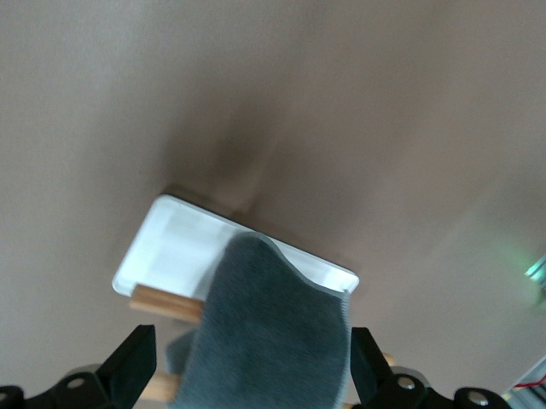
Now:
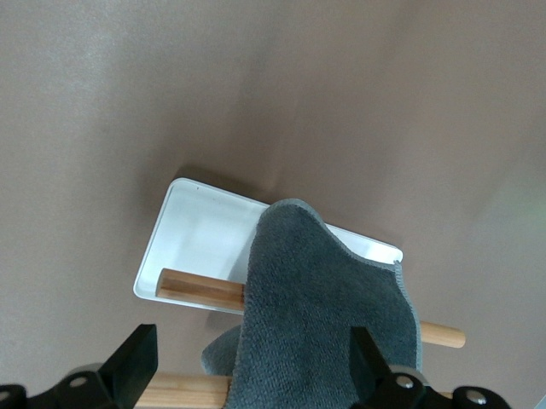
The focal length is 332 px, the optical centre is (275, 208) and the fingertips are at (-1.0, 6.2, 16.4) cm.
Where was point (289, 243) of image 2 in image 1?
[246, 272]
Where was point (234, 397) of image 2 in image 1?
[182, 395]
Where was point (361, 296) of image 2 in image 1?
[303, 320]
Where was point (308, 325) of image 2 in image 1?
[251, 342]
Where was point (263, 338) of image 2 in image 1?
[211, 350]
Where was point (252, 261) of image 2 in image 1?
[212, 283]
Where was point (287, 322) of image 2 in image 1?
[234, 339]
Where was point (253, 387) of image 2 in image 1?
[198, 389]
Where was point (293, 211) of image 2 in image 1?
[254, 244]
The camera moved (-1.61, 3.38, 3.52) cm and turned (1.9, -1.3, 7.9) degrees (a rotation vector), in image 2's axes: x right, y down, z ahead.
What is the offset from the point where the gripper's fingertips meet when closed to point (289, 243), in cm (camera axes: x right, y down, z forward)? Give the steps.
Same point in image 1: (246, 272)
Lens distortion: small
Corrected for the turn = (246, 272) rotated by (-1.9, 1.3, -7.9) degrees = (263, 286)
Parallax in y = 286 − 243 = 43 px
Pixels from centre = 286 − 208 = 78 px
Depth = (focal length × move down − pixels from centre × move ahead) / parallax = (332 × 3.38 − 78 × 3.52) / 43 = (1122.16 − 274.56) / 43 = 847.6 / 43 = 19.7 cm
Right of the camera = (x − centre x) × depth / focal length = (289 − 275) × 19.7 / 332 = 0.8 cm
Down from the camera = (y − centre y) × depth / focal length = (243 − 208) × 19.7 / 332 = 2.1 cm
Offset = (right, down, depth) − fingertips = (0.8, 2.1, 19.7) − (-1.0, 6.2, 16.4) = (1.8, -4.1, 3.3) cm
Between the fingers? no
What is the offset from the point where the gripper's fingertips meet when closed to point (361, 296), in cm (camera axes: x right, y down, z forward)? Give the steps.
Same point in image 1: (303, 320)
Lens distortion: small
Corrected for the turn = (303, 320) rotated by (-1.9, 1.3, -7.9) degrees = (327, 327)
Parallax in x = 327 − 361 = -34 px
Pixels from centre = 327 − 275 = 52 px
Depth = (focal length × move right − pixels from centre × move ahead) / parallax = (332 × (-1.61) − 52 × 3.52) / (-34) = (-534.52 − 183.04) / (-34) = -717.56 / (-34) = 21.1 cm
Right of the camera = (x − centre x) × depth / focal length = (361 − 275) × 21.1 / 332 = 5.5 cm
Down from the camera = (y − centre y) × depth / focal length = (296 − 208) × 21.1 / 332 = 5.6 cm
Offset = (right, down, depth) − fingertips = (5.5, 5.6, 21.1) − (-1.0, 6.2, 16.4) = (6.5, -0.6, 4.7) cm
Between the fingers? no
